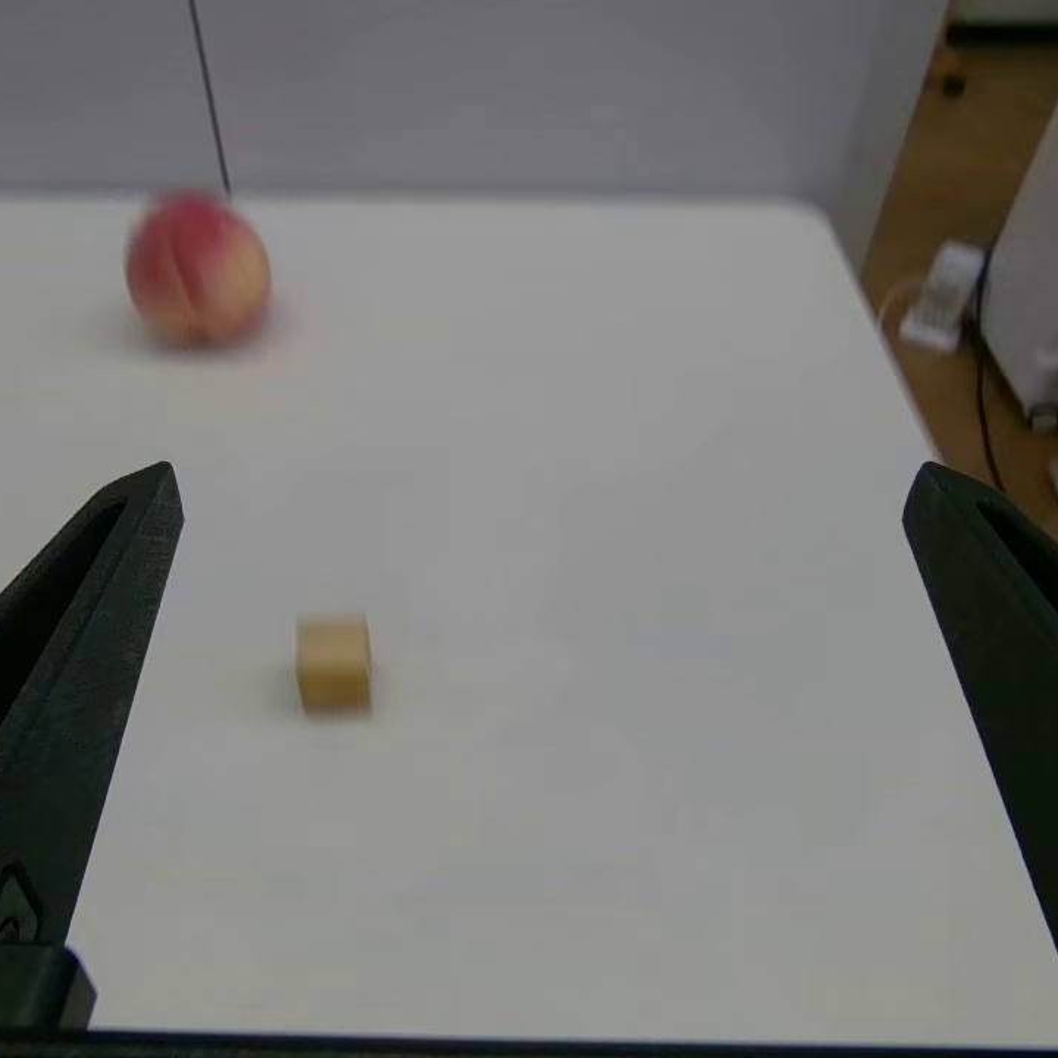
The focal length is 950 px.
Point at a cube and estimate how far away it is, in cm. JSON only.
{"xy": [335, 637], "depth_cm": 36.1}
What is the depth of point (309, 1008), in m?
0.292
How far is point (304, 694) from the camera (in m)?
0.360
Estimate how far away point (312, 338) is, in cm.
56.9
